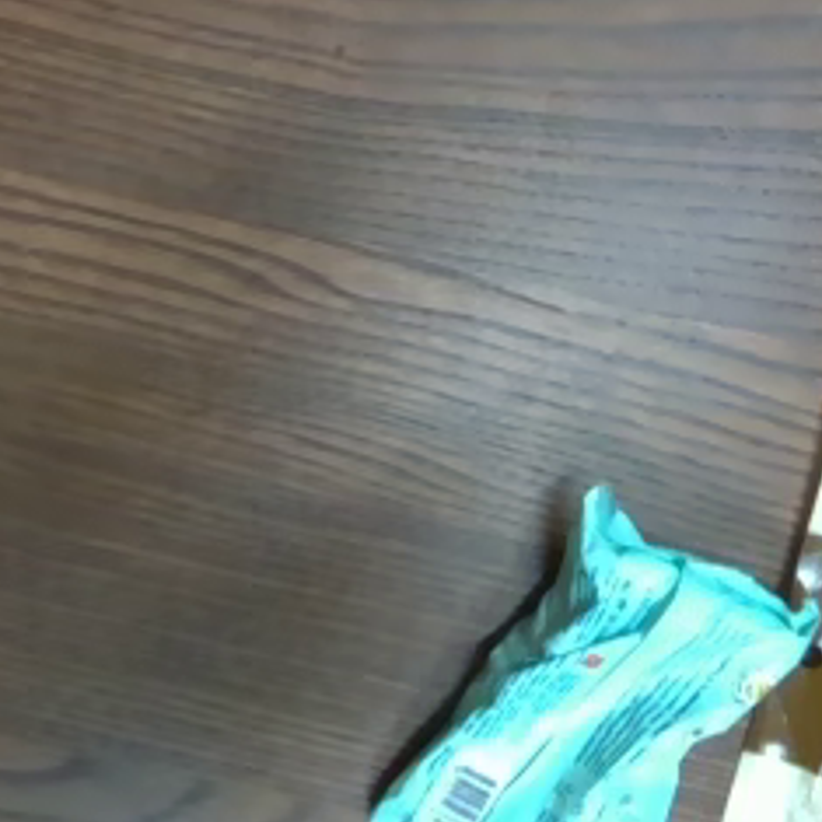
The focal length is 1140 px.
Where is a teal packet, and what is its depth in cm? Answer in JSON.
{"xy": [655, 645], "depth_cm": 30.7}
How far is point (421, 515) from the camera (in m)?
0.33
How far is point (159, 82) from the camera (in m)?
0.32
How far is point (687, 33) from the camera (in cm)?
31.8
